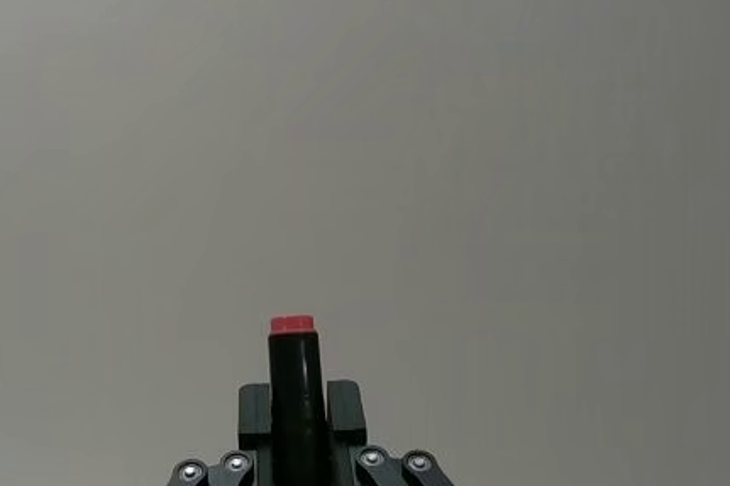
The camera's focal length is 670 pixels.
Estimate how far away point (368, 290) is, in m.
0.370
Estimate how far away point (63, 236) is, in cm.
45.3
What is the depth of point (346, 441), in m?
0.143
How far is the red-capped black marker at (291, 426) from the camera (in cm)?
14.9
